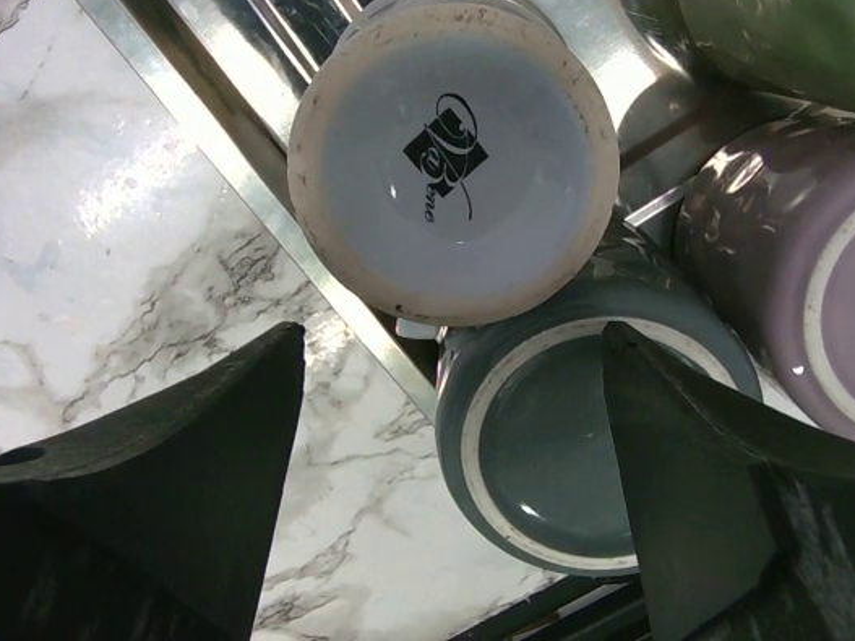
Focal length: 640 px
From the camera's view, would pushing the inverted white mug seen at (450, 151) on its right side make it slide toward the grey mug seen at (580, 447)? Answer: no
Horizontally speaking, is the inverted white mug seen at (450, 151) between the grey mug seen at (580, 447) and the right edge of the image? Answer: no
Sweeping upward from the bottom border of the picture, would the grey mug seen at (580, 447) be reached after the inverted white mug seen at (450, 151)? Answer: no
